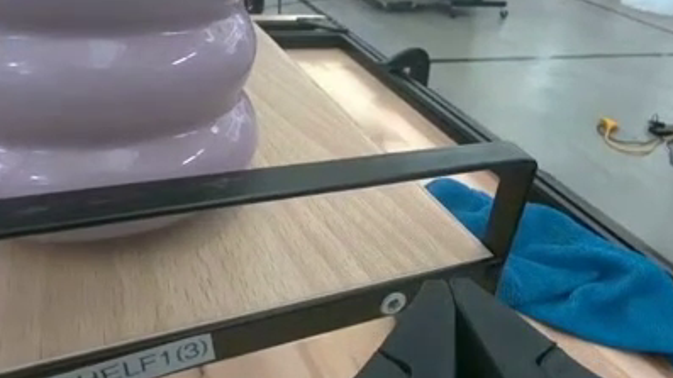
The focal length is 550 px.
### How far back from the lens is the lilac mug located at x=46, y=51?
Around 4.6 in.

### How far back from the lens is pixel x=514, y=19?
Around 197.9 in.

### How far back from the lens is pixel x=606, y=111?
Around 129.1 in.

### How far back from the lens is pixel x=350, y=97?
Around 26.0 in.

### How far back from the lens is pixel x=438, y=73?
Around 140.6 in.

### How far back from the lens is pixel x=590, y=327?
Around 13.6 in.

